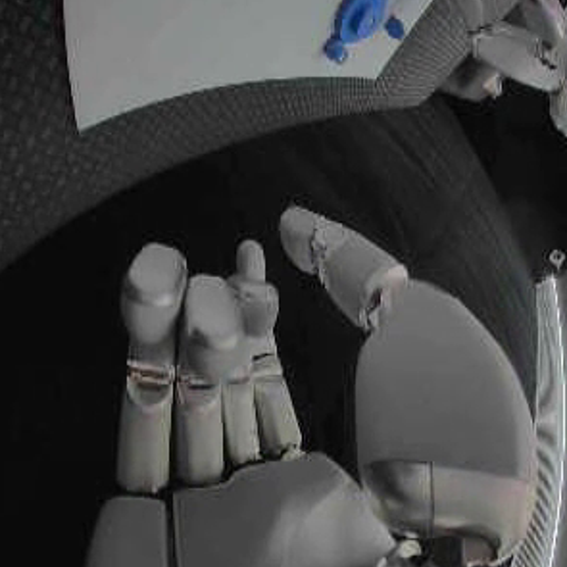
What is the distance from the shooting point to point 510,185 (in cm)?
210.7

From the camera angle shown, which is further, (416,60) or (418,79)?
(418,79)

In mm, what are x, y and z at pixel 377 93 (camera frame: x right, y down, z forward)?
(167, -283, 410)

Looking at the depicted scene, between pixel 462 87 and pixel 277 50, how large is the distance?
151.4 cm

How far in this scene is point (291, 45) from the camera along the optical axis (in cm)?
20.0

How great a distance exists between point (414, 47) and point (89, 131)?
459 millimetres

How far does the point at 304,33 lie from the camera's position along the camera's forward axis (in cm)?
19.6

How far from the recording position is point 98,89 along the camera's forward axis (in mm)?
120

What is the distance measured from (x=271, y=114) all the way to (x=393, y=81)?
287mm

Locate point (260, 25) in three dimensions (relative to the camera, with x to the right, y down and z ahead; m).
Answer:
(-0.020, -0.158, 0.163)

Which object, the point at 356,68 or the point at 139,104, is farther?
the point at 356,68

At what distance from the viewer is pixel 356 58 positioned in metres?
0.277

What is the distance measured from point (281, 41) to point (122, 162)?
0.507 ft

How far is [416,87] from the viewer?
1.636 feet

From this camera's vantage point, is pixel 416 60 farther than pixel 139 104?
Yes

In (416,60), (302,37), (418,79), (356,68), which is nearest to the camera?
(302,37)

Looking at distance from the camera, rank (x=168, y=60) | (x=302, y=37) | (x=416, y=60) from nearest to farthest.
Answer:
1. (x=168, y=60)
2. (x=302, y=37)
3. (x=416, y=60)

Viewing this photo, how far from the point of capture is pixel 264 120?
27.9cm

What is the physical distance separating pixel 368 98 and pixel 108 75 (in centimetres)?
41.9

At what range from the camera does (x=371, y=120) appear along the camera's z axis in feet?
4.210

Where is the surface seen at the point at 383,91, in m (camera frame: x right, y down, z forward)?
(0.182, -0.295, 0.418)

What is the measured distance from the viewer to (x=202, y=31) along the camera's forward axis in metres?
0.139

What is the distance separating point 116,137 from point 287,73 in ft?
0.549
